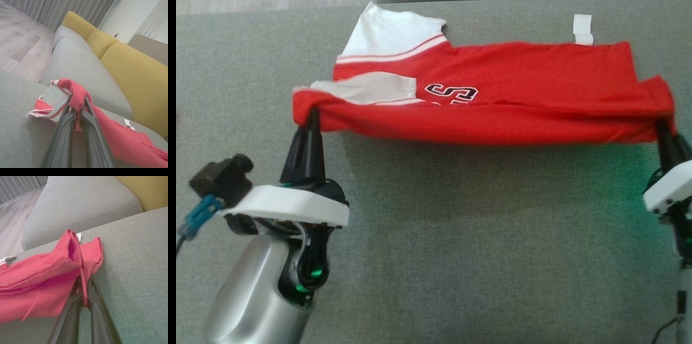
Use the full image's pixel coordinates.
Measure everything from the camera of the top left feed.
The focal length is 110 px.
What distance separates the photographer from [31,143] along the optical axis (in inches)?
7.42

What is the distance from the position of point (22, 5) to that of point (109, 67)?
9.730ft

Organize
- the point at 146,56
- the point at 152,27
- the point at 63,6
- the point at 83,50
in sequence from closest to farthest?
the point at 146,56, the point at 83,50, the point at 152,27, the point at 63,6

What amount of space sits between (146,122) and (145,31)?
1481 millimetres

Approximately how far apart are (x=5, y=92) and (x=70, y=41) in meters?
1.13

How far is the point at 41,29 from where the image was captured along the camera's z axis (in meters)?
2.58

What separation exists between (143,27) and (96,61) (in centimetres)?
105.2

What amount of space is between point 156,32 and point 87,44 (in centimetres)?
104.1

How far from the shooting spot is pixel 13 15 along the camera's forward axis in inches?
86.92

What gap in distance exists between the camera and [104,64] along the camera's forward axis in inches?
57.84

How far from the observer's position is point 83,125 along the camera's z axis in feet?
0.26

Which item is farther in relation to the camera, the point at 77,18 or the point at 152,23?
the point at 77,18

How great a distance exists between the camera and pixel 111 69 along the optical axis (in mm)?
1279

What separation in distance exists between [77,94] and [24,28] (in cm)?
235.1

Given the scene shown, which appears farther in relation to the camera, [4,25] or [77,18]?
[77,18]

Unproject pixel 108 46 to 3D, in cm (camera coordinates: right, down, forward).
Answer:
(33.6, -52.6, 162.5)

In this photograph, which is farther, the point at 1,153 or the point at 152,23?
the point at 152,23

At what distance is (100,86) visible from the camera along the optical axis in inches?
26.77

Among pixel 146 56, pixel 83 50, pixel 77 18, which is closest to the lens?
pixel 146 56

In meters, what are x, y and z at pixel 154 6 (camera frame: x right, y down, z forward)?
(0.958, -1.057, 1.606)

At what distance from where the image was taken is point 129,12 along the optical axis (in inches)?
84.82

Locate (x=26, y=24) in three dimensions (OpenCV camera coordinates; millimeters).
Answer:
(-1125, -1175, 2199)

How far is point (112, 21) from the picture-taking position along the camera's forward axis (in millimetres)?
2643
